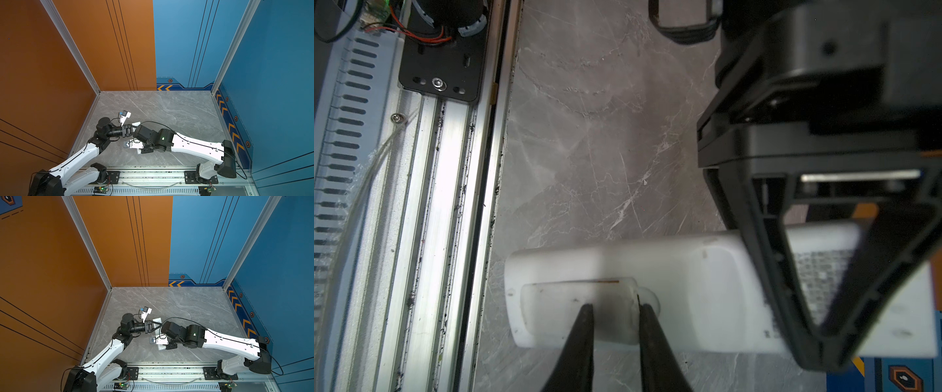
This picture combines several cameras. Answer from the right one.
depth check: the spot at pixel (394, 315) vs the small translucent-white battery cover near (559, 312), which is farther the spot at pixel (394, 315)
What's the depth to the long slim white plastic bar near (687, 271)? around 9.4 cm
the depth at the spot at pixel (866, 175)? around 6.0 cm
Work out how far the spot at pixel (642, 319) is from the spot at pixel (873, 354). around 8.6 cm
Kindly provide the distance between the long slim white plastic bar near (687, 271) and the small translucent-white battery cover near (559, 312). around 6.3 cm
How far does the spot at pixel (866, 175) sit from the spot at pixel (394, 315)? around 35.6 cm
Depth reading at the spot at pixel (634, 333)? around 9.7 cm
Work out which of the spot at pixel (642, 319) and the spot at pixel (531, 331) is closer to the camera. the spot at pixel (642, 319)
